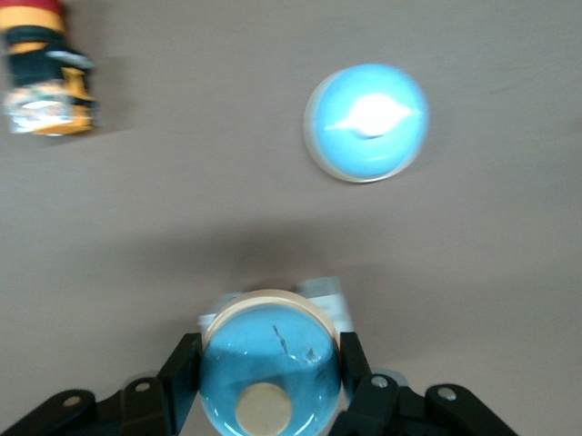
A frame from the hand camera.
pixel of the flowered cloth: not found
